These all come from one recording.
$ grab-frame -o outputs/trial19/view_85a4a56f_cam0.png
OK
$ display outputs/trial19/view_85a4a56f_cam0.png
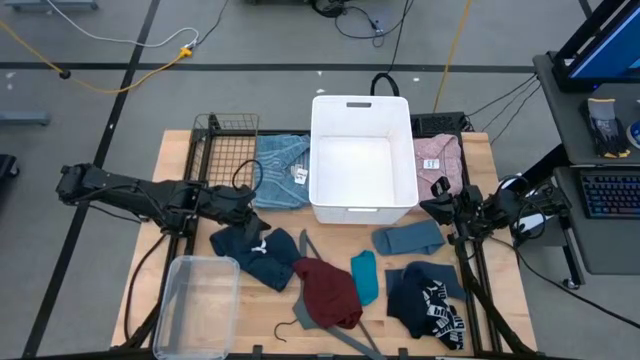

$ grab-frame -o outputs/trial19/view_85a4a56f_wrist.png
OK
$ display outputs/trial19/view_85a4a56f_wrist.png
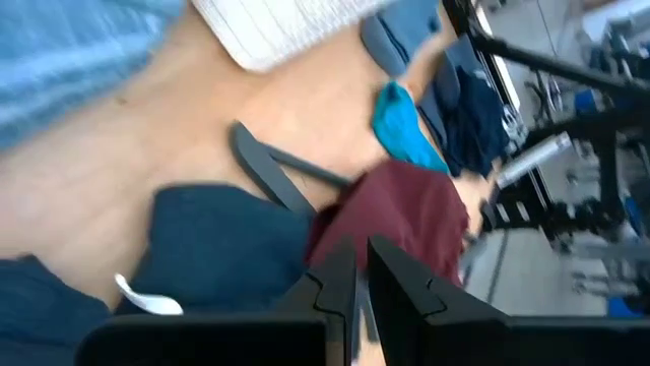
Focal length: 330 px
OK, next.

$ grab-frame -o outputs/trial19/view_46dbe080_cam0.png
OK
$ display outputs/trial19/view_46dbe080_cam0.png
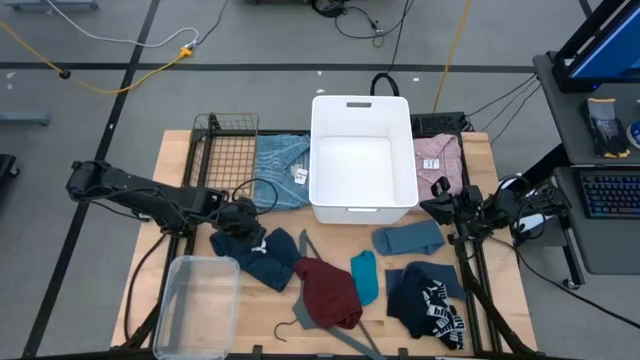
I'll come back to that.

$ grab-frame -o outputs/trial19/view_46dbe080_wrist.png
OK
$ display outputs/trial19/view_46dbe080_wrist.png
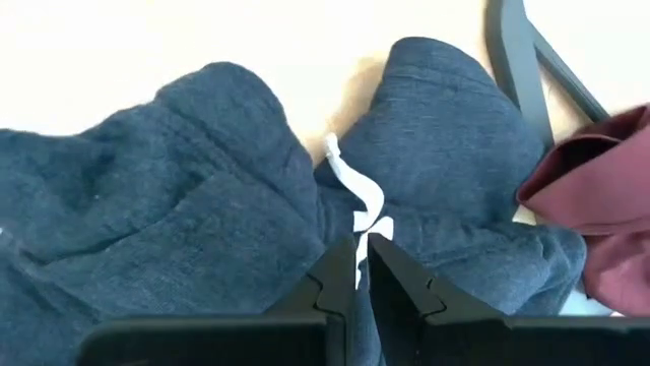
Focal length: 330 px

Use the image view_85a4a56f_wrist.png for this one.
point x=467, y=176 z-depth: 531 mm
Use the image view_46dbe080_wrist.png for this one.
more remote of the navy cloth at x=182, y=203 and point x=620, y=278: point x=620, y=278
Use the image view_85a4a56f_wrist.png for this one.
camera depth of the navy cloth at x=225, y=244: 222 mm
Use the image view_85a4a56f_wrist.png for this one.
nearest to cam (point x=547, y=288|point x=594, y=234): point x=594, y=234
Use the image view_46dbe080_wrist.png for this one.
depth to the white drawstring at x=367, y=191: 149 mm
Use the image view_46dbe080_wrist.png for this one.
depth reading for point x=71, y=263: 81 mm
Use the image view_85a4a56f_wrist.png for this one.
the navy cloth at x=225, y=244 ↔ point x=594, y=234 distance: 818 mm
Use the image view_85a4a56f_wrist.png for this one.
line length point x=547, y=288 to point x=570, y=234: 3163 mm
